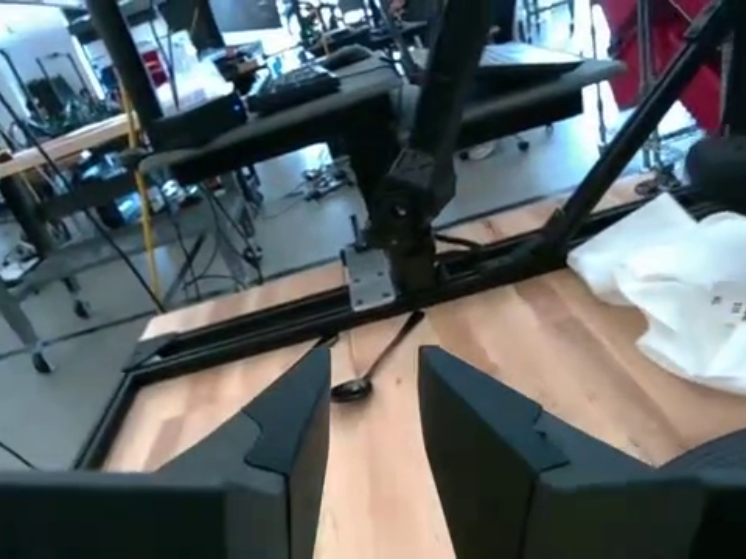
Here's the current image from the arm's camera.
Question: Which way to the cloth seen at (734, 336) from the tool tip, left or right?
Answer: right

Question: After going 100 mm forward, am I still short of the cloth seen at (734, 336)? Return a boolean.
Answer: true

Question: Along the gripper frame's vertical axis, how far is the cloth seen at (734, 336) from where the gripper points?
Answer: 108 mm down

